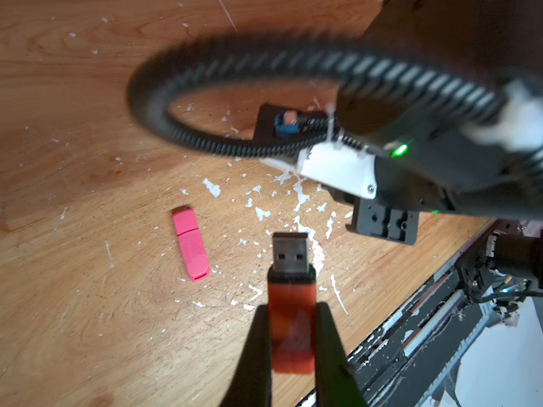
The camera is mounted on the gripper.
breadth of the orange usb drive at pixel column 292, row 275 = 1.6 centimeters
the pink usb drive at pixel column 183, row 218 or the orange usb drive at pixel column 292, row 275 farther away = The pink usb drive
distance the orange usb drive at pixel column 292, row 275 to the pink usb drive at pixel column 183, row 218 = 17.2 centimeters
